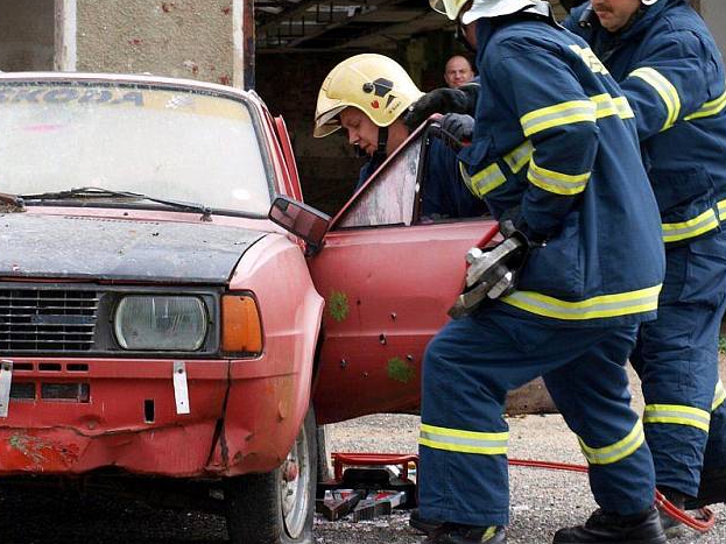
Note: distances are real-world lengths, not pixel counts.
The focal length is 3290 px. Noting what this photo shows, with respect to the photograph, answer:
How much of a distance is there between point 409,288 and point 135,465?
178 centimetres

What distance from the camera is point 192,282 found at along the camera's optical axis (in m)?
8.82

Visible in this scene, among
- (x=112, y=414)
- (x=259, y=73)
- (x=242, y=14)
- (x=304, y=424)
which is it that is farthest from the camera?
(x=259, y=73)

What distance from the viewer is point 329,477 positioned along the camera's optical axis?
41.6 feet

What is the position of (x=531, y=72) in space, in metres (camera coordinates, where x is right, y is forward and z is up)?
(0.46, 8.98, 0.54)

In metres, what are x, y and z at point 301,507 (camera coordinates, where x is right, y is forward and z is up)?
(-0.19, 10.22, -0.73)

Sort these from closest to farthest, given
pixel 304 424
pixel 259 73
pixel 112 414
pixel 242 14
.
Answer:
pixel 112 414, pixel 304 424, pixel 242 14, pixel 259 73

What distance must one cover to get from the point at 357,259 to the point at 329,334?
28cm

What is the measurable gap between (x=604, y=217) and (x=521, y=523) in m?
2.54

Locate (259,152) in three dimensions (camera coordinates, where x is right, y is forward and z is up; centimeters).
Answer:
(-36, 1129, 41)

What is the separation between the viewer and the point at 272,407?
29.7ft

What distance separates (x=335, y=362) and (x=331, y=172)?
50170 mm

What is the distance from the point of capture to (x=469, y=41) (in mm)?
9731

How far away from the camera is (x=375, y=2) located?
2138 inches

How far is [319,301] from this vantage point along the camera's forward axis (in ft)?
33.7

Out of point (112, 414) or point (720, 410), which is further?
point (720, 410)

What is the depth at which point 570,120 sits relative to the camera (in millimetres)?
8891

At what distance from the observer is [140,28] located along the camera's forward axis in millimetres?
20745

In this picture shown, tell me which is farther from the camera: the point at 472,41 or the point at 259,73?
the point at 259,73

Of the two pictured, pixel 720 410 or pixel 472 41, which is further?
pixel 720 410

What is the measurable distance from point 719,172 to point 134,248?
2688mm

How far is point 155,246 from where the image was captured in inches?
362

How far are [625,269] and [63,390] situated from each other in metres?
1.63
